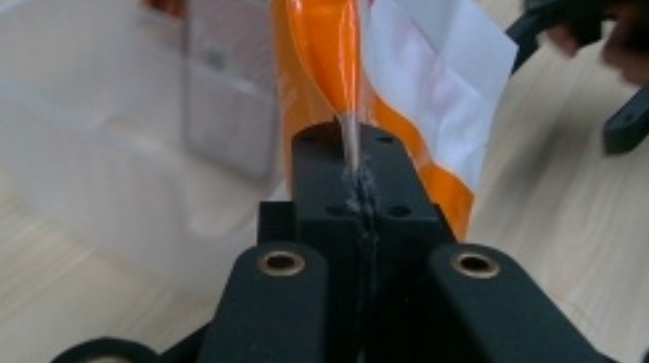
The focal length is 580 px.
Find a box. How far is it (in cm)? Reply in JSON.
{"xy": [75, 75], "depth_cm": 32.0}
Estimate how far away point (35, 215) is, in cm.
28.3
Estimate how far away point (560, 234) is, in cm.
32.2
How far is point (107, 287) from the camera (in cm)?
26.0
